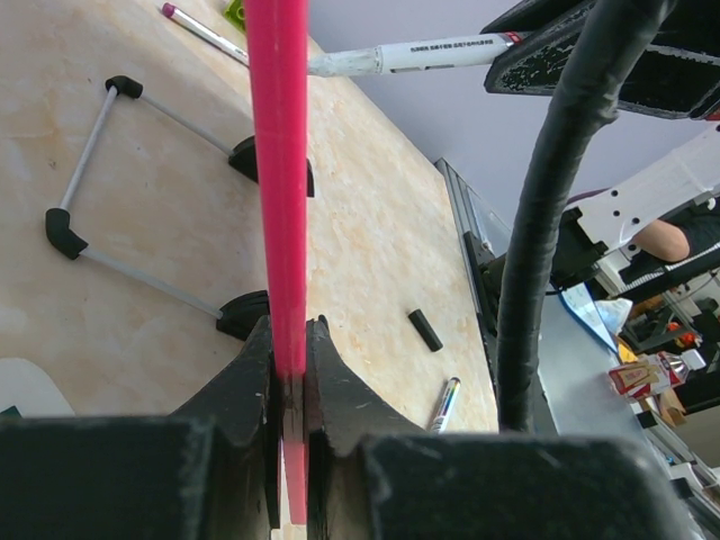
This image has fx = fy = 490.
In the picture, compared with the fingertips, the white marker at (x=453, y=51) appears higher.
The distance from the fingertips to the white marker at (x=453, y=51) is 12.2 centimeters.
